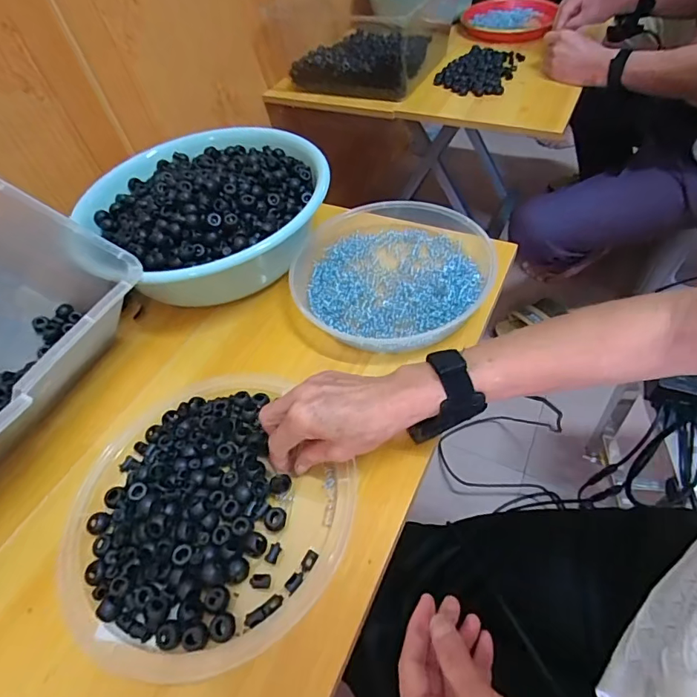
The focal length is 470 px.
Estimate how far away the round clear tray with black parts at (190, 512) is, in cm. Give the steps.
Edge pixels: (207, 382), (207, 678)
Physical size ≈ 24.6 cm
Size in pixels = 678 - 382 = 296 px
Depth = focal length * physical size / size in pixels = 470 * 24.6 / 296 = 39.1 cm
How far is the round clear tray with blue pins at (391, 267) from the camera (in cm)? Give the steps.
Edge pixels: (288, 273), (496, 273)
Physical size ≈ 24.3 cm
Size in pixels = 496 - 288 = 208 px
Depth = focal length * physical size / size in pixels = 470 * 24.3 / 208 = 54.9 cm
